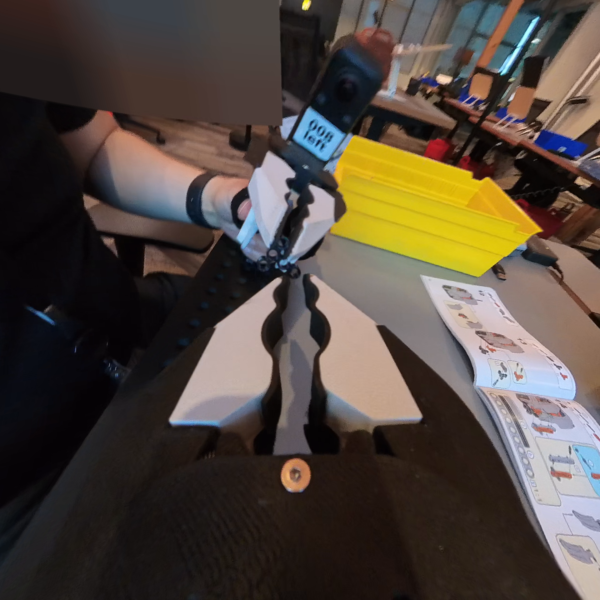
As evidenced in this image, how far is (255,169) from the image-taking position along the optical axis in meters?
0.162

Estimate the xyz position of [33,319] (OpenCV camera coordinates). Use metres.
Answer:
(-0.199, 0.014, 0.188)

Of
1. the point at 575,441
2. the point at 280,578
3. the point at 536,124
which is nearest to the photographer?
the point at 280,578

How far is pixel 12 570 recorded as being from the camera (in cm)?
11.4

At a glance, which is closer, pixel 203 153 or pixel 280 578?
pixel 280 578

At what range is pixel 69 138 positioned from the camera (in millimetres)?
268

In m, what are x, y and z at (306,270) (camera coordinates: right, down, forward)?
(0.009, -0.040, 0.341)

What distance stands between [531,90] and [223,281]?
12.137ft

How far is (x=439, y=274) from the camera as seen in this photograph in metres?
0.407

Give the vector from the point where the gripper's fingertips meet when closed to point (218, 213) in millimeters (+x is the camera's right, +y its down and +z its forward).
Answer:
(-82, -76, 106)

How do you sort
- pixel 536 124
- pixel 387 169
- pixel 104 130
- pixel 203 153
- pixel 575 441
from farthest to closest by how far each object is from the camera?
pixel 536 124
pixel 203 153
pixel 387 169
pixel 104 130
pixel 575 441

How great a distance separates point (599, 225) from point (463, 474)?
3.957m

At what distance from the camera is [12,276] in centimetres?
17.6

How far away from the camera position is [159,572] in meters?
0.039

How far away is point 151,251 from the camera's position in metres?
1.327

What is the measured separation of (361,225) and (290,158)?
217 millimetres

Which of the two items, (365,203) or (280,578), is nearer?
(280,578)

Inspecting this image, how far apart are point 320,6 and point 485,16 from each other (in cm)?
329.5

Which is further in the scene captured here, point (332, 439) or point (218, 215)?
point (218, 215)

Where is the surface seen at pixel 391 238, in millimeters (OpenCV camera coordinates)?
(146, -97, 401)

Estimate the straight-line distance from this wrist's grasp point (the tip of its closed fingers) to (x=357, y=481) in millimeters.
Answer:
115

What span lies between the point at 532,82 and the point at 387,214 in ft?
11.417

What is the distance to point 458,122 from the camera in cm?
344.6

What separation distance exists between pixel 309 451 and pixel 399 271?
11.53 inches

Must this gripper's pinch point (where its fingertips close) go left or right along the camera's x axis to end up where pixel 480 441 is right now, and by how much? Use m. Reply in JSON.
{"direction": "right", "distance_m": 0.044}

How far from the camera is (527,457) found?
8.59 inches

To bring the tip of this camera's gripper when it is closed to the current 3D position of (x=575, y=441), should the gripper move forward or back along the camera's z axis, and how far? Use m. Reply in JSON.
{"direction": "forward", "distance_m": 0.086}
